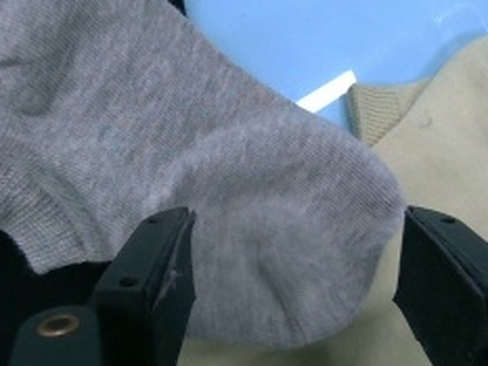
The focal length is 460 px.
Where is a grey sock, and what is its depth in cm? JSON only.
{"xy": [63, 120], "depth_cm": 10.9}
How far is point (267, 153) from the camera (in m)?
0.125
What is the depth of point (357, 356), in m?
0.133
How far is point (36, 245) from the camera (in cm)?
11.6
